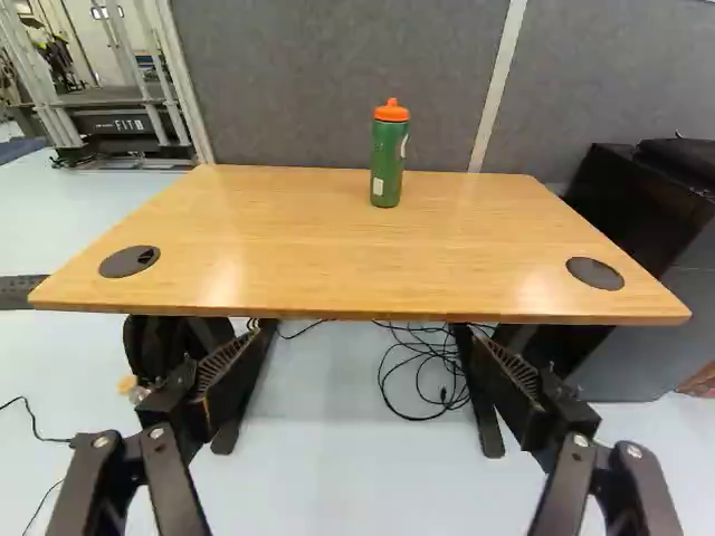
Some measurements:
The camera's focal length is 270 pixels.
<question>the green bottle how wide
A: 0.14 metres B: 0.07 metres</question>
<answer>B</answer>
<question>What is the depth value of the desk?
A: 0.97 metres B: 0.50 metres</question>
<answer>B</answer>
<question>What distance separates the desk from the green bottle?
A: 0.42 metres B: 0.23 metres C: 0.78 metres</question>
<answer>B</answer>
